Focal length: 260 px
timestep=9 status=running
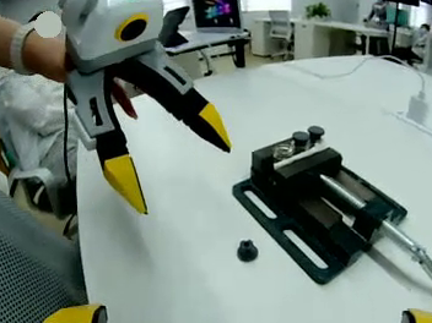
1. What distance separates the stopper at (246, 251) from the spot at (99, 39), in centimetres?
~20.7 centimeters
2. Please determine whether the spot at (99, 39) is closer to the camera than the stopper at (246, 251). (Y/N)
Y
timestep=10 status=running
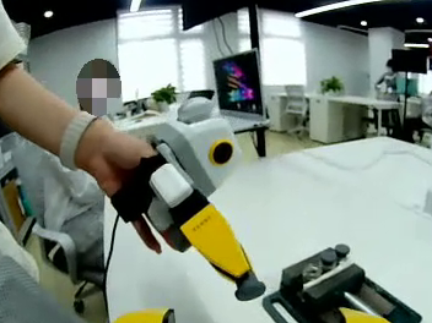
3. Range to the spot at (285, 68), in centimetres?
~465.6 centimeters
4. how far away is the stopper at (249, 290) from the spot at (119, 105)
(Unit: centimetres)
~419.2 centimeters
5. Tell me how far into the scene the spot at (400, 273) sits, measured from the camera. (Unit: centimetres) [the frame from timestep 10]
~27.1 centimeters
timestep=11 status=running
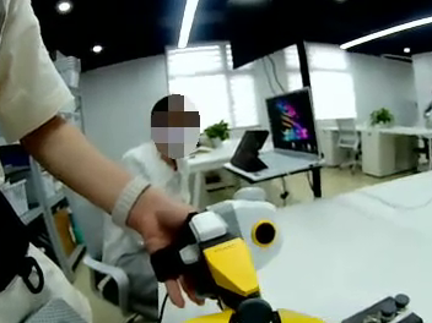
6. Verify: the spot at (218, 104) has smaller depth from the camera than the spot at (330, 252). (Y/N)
N
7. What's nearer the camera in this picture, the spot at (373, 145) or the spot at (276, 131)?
The spot at (276, 131)
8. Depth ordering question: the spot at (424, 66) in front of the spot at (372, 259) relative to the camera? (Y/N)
N
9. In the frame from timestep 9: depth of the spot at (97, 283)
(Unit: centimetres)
~20.8 centimeters
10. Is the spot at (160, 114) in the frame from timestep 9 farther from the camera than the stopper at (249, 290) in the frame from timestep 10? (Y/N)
Y
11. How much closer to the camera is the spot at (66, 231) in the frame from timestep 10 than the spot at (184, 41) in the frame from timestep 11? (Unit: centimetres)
321.7 centimeters
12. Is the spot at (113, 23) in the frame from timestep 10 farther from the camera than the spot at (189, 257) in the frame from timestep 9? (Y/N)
Y
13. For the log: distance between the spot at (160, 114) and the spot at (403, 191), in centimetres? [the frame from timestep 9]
~46.6 centimeters
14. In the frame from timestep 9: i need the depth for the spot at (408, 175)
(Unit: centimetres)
~27.7 centimeters
